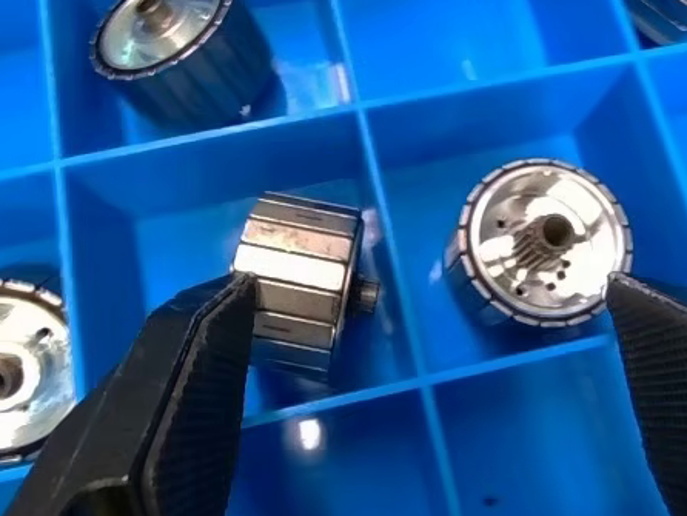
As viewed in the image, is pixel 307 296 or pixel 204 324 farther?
pixel 307 296

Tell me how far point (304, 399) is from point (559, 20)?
0.106 m

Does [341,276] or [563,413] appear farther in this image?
[563,413]

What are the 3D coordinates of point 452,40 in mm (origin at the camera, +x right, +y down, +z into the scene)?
(28, -56, 153)

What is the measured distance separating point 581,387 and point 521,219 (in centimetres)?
4.1

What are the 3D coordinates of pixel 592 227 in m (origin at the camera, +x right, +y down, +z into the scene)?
(0.049, -0.006, 0.118)

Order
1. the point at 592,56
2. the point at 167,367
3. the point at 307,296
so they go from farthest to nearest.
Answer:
the point at 592,56 → the point at 307,296 → the point at 167,367

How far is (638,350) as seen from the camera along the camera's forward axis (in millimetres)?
91

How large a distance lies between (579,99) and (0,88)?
137mm

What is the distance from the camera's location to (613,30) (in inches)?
4.68

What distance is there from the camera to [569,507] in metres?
0.127

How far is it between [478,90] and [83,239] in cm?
7.9

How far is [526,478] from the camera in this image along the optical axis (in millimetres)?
129

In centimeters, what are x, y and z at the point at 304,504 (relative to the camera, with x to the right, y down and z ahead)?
(-0.8, 5.1, 12.8)

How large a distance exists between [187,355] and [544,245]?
0.069 meters

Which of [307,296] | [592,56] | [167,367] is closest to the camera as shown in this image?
[167,367]

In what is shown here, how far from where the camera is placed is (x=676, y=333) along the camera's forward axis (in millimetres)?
79

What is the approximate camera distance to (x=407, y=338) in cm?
10.5

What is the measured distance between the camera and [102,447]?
0.064 meters

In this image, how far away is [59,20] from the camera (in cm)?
12.0

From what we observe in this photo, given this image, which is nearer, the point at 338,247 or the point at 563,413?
the point at 338,247

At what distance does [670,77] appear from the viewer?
0.126 metres

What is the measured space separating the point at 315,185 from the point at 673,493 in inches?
3.63
